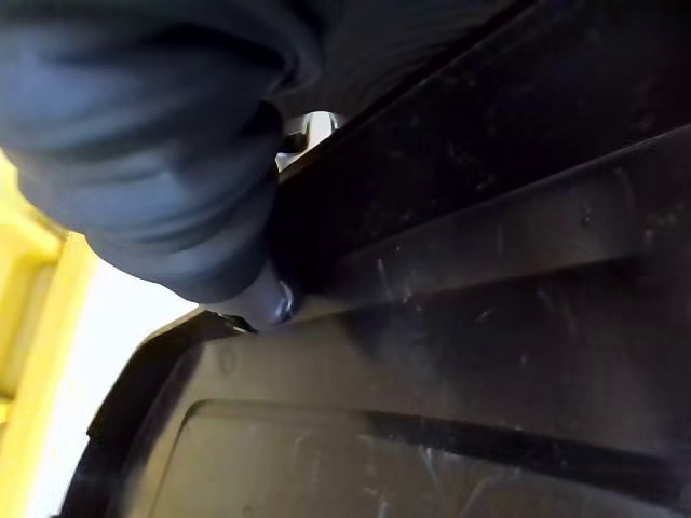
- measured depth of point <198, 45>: 0.051 meters
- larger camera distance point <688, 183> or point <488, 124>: point <488, 124>
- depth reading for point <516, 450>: 0.067 meters
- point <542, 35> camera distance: 0.074 meters
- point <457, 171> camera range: 0.092 meters
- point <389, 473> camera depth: 0.083 meters
